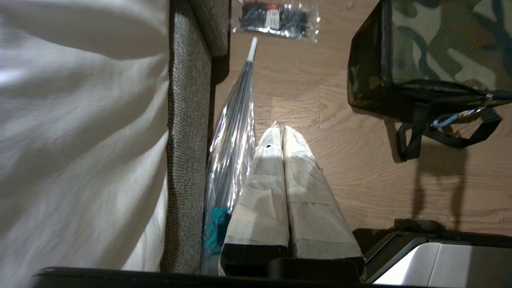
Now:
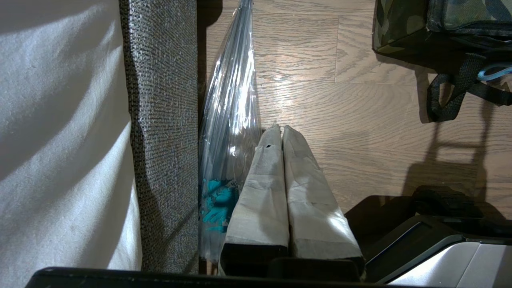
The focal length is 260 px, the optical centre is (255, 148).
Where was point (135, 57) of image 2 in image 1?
[174, 90]
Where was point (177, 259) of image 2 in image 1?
[184, 265]
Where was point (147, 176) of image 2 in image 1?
[173, 175]
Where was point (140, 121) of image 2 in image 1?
[172, 133]
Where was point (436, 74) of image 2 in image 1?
[401, 123]
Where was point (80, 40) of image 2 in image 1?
[152, 70]
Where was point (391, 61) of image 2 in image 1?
[364, 112]
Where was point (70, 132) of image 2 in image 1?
[142, 120]
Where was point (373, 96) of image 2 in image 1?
[352, 140]
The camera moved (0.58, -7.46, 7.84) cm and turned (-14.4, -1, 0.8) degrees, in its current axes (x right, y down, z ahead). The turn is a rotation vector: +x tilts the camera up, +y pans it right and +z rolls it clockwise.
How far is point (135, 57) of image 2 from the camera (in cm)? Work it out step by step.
In image 1: (174, 90)
Lens distortion: small
With the camera's turn undone = (174, 90) rotated by (14.4, 1, -0.8) degrees = (170, 18)
Parallax in y = 18 - 57 = -39 px
Pixels from centre = 18 - 148 = -130 px
Depth = (focal length * move down - pixels from centre * move ahead) / parallax = (260 * (-7.46) - (-130) * 7.84) / (-39) = (-1939.6 - (-1019.2)) / (-39) = -920.4 / (-39) = 23.6 cm
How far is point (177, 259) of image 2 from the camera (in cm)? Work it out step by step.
In image 1: (184, 265)
Lens distortion: small
With the camera's turn undone = (184, 265) rotated by (14.4, 1, -0.8) degrees = (195, 194)
Parallax in y = 194 - 259 = -65 px
Pixels from centre = 194 - 148 = 46 px
Depth = (focal length * move down - pixels from centre * move ahead) / parallax = (260 * (-7.46) - 46 * 7.84) / (-65) = (-1939.6 - 360.64) / (-65) = -2300.24 / (-65) = 35.4 cm
